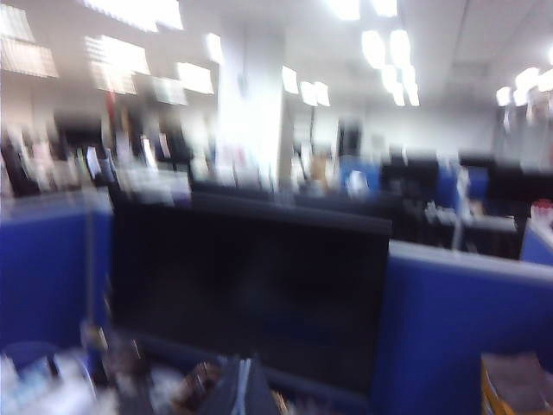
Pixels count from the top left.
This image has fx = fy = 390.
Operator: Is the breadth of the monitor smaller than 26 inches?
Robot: yes
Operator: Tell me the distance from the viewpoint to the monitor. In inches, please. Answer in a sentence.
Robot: The distance between the lens and the monitor is 31.4 inches.
